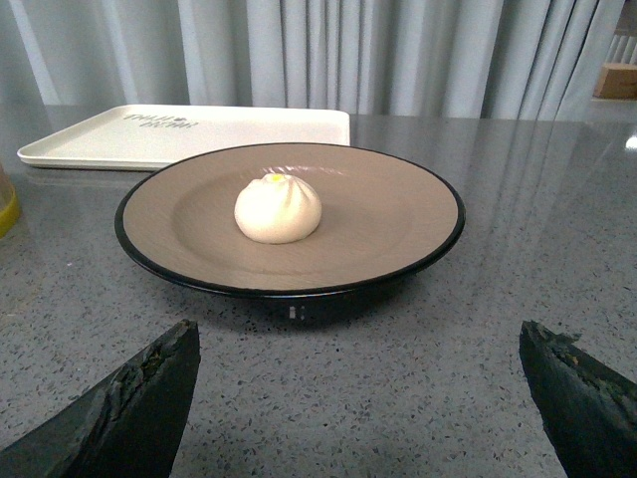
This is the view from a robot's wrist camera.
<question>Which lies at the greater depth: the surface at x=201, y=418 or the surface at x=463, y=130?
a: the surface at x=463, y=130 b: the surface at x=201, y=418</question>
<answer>a</answer>
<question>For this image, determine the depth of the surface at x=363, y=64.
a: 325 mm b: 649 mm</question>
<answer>b</answer>
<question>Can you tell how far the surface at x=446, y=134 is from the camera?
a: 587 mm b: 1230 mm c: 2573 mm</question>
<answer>a</answer>
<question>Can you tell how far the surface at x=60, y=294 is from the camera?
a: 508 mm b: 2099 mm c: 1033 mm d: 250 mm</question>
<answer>d</answer>
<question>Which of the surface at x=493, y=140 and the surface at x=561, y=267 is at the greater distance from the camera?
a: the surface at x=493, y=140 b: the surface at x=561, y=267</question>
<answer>a</answer>
